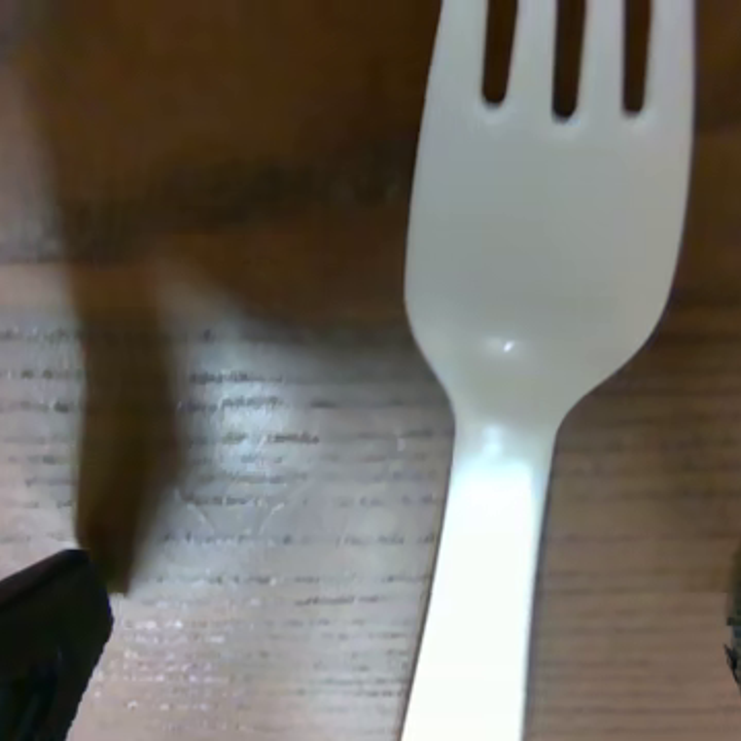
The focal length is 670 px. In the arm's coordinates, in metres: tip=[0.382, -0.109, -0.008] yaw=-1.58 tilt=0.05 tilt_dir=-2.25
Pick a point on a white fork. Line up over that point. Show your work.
White fork: pixel (544, 227)
Going straight down, the gripper lands at: (411, 588)
Offset right in the picture ≈ 0.015 m
Offset up in the picture ≈ 0.054 m
Picture right, in the arm's axes = (cos(yaw), sin(yaw)) = (cos(-1.58), sin(-1.58)) = (-0.009, -1.000)
Picture up, in the arm's axes = (-sin(yaw), cos(yaw)) = (1.000, -0.009)
Move = offset right × picture right + offset up × picture up = 0.015 × (-0.009, -1.000) + 0.054 × (1.000, -0.009) = (0.054, -0.015) m
Goal = tip + move = (0.382, -0.109) + (0.054, -0.015) = (0.436, -0.124) m
Length of the move = √(0.054² + (-0.015)²) = 0.056 m
Lined up to begin with (within 0.02 m)? 0.056 ≥ 0.02, so no
